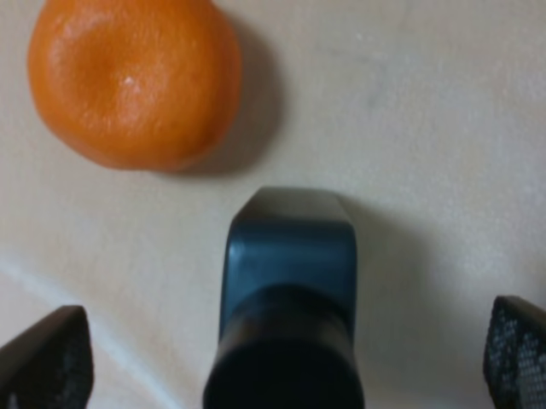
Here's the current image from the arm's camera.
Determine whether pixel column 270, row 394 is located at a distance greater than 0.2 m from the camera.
no
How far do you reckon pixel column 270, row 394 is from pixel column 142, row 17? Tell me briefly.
My estimate is 0.125 m.
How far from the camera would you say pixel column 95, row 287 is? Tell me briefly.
Roughly 0.241 m.
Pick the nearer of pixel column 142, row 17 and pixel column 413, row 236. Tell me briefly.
Pixel column 142, row 17, by the look of it.
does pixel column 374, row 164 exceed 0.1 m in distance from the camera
yes
